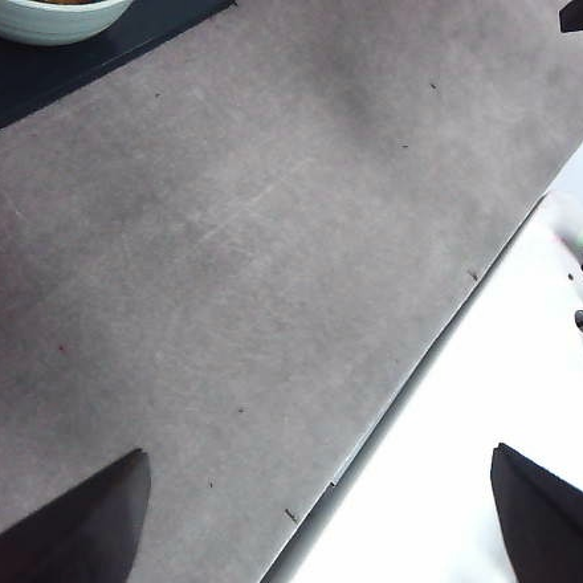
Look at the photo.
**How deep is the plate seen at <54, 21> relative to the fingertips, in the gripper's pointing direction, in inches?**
8.2 inches.

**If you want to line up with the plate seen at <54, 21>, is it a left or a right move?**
Left.

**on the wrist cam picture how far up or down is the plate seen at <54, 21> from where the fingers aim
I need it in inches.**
Up: 4.0 inches.

